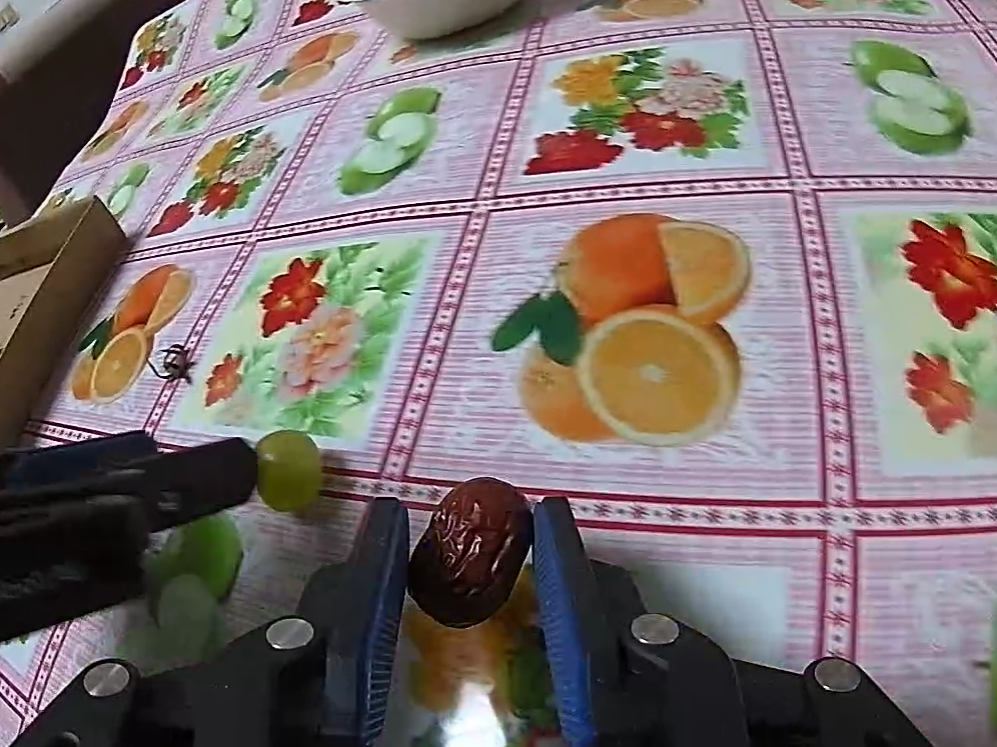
If this camera image were flipped horizontally once, which side of the green grape at 290,461 would the dark date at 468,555 be on: right or left?
(1) right
(2) left
(2)
Would shifting the green grape at 290,461 to the right, in the camera's view, reduce its clearance from the dark date?
(1) no
(2) yes
(2)
